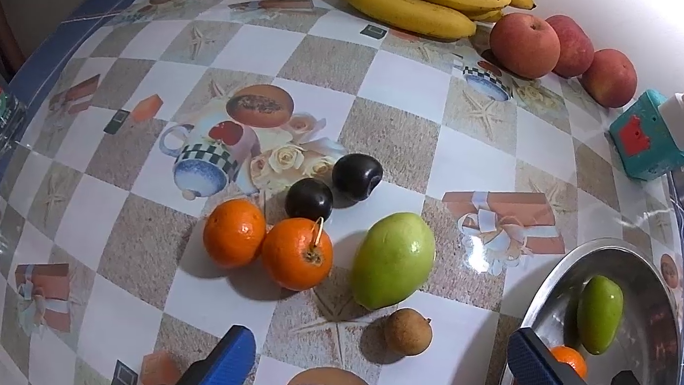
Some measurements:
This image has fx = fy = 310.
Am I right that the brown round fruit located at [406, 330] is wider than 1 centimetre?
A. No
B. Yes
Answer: B
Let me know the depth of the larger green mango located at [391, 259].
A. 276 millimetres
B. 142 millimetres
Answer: B
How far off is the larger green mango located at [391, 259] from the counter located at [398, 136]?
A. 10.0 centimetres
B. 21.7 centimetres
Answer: A
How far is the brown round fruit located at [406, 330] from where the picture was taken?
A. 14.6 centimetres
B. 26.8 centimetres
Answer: A
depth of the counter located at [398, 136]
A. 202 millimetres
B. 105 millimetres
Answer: A
